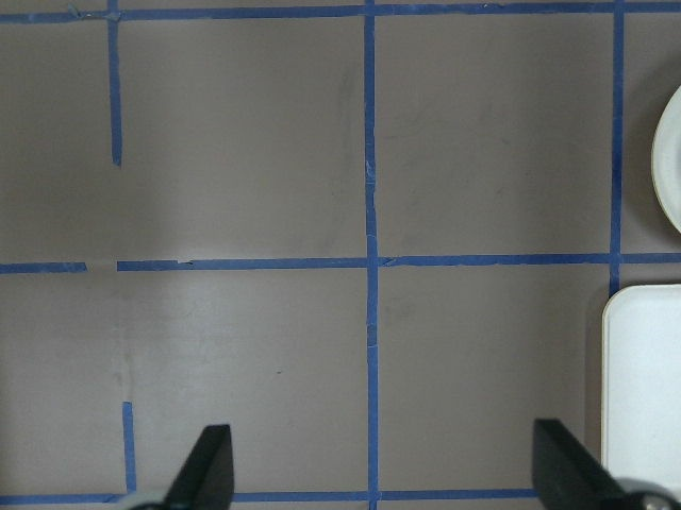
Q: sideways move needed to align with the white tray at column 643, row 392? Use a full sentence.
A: Taken left-right from the claw, the white tray at column 643, row 392 is located 28.5 cm right.
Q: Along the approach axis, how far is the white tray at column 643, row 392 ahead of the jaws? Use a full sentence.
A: Looking down the gripper's axis, the fingertips are behind the white tray at column 643, row 392 by 31.9 cm.
